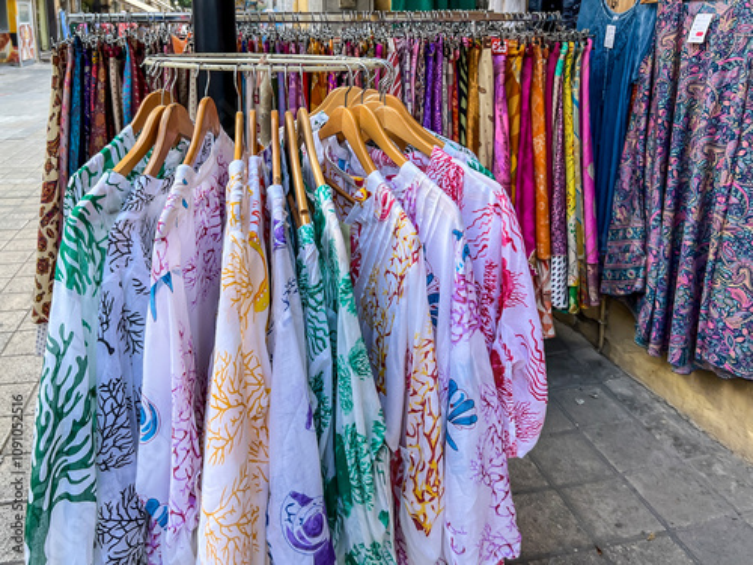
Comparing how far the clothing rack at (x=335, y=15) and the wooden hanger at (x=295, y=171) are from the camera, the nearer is the wooden hanger.
